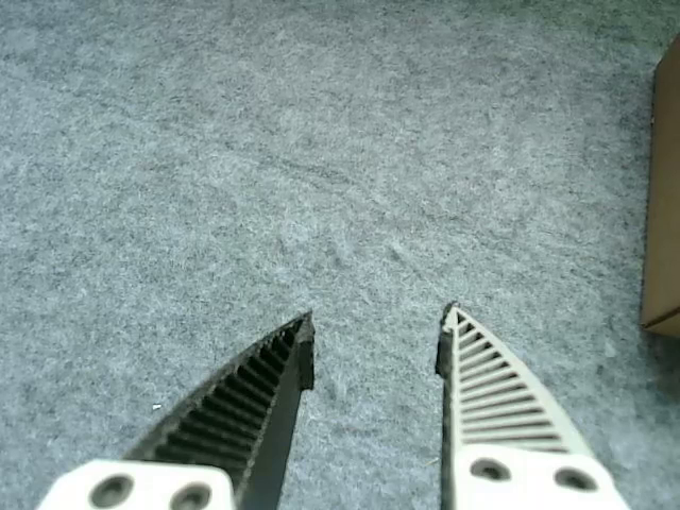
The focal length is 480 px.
Seen from the camera, the point at (532,221) lies at a depth of two hundred fourteen millimetres.
Of the point at (150,183) and the point at (203,488), the one sitting further away is the point at (150,183).
The point at (444,200) is farther from the camera than the point at (557,427) by one hundred thirty-five millimetres.
Looking through the camera, the point at (281,208) is about two hundred twenty-three millimetres away.
The range from the camera to the point at (328,182) is two hundred twenty-nine millimetres.
In the real scene, the point at (557,427) and the point at (444,200) are separated by one hundred forty-six millimetres, point to point.
distance from the point at (203,488) to the point at (328,182) is roughly one hundred seventy-one millimetres
